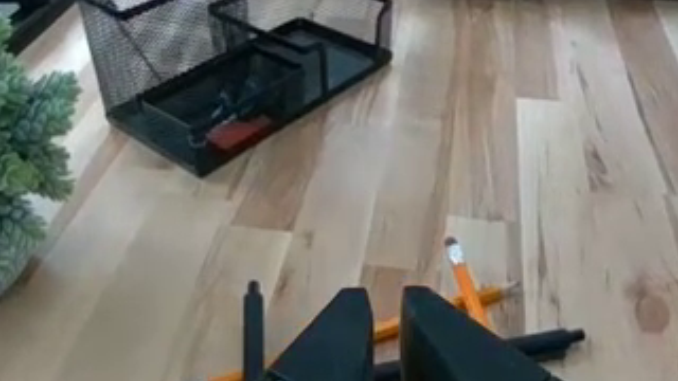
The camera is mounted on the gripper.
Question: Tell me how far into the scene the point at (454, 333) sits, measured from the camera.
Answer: 8.5 centimeters.

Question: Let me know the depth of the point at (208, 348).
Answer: 33.4 centimeters.

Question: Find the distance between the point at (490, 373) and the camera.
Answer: 7.4 centimeters.

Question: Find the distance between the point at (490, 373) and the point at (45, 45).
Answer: 59.0 centimeters.

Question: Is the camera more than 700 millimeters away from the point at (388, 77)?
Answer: No.

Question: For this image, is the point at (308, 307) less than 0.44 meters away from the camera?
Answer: Yes.

